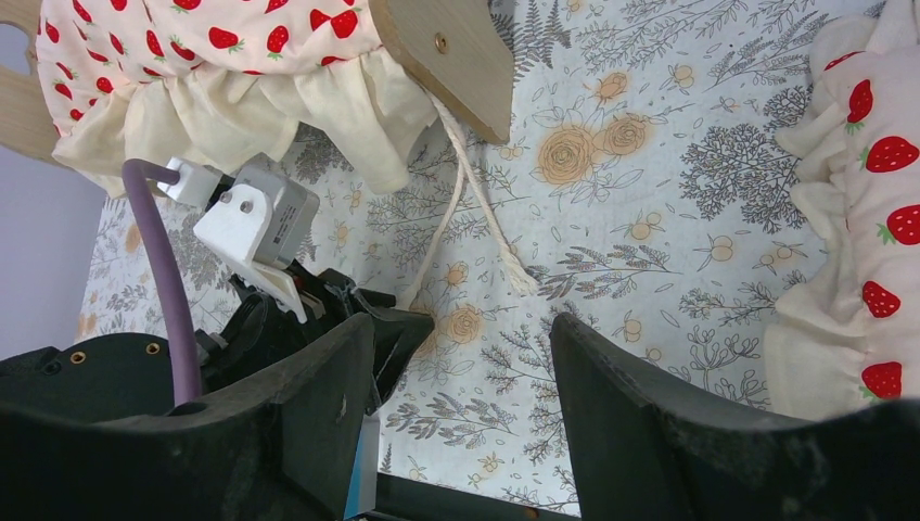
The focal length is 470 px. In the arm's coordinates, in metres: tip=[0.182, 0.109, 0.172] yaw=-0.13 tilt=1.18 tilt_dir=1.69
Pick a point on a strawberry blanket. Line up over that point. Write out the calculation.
Strawberry blanket: pixel (841, 341)
Where the gripper would land: (605, 348)
Error right in the picture ≈ 0.114 m
Error up in the picture ≈ -0.001 m
Picture right, in the arm's axes = (cos(yaw), sin(yaw)) = (cos(-0.13), sin(-0.13)) = (0.992, -0.130)
Picture up, in the arm's axes = (-sin(yaw), cos(yaw)) = (0.130, 0.992)
Move = error right * picture right + error up * picture up = 0.114 * (0.992, -0.130) + (-0.001) * (0.130, 0.992) = (0.113, -0.016) m
Goal = tip + move = (0.182, 0.109) + (0.113, -0.016) = (0.295, 0.093) m
Length of the move = sqrt(0.113^2 + (-0.016)^2) = 0.114 m
Lined up before moving (within 0.02 m)? 0.114 >= 0.02, so no
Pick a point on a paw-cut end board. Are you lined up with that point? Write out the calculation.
Paw-cut end board: pixel (468, 73)
Where the gripper would land: (605, 348)
Error right in the picture ≈ -0.058 m
Error up in the picture ≈ 0.176 m
Picture right, in the arm's axes = (cos(yaw), sin(yaw)) = (cos(-0.13), sin(-0.13)) = (0.992, -0.130)
Picture up, in the arm's axes = (-sin(yaw), cos(yaw)) = (0.130, 0.992)
Move = error right * picture right + error up * picture up = -0.058 * (0.992, -0.130) + 0.176 * (0.130, 0.992) = (-0.035, 0.182) m
Goal = tip + move = (0.182, 0.109) + (-0.035, 0.182) = (0.147, 0.291) m
Length of the move = sqrt((-0.035)^2 + 0.182^2) = 0.185 m
Lined up (within 0.02 m)? 0.185 >= 0.02, so no
